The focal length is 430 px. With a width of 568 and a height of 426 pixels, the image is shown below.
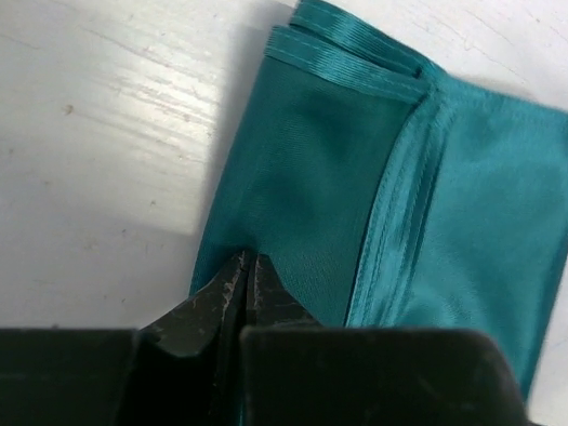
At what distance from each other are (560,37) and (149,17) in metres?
0.19

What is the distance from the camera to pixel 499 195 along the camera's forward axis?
207mm

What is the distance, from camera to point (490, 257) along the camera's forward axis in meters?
0.22

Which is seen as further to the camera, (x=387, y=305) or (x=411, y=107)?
(x=387, y=305)

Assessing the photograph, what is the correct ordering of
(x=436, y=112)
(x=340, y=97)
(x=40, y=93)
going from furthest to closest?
(x=436, y=112) → (x=340, y=97) → (x=40, y=93)

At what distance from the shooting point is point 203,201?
0.14 meters

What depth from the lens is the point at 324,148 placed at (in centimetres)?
15.2

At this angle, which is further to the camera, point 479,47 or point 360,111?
point 479,47

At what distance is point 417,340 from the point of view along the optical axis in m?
0.04

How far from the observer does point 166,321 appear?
3.36 inches

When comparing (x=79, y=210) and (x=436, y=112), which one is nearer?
(x=79, y=210)

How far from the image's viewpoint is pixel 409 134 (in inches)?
6.57

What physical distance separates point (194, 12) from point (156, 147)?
41mm

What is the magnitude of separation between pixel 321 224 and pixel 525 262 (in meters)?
0.14

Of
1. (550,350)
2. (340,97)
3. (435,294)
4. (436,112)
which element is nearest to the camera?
(340,97)

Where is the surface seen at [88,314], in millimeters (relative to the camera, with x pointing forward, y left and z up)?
(132, 62, -32)

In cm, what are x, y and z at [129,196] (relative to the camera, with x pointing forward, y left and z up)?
(12.9, 4.8, 0.5)

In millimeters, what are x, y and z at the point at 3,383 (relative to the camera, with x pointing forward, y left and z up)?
(31, 22, -13)

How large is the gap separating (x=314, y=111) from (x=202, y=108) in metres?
0.04

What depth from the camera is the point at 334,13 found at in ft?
0.46

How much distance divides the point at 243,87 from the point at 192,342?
90 millimetres

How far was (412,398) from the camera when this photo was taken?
0.03 m

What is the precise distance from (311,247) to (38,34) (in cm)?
10.9
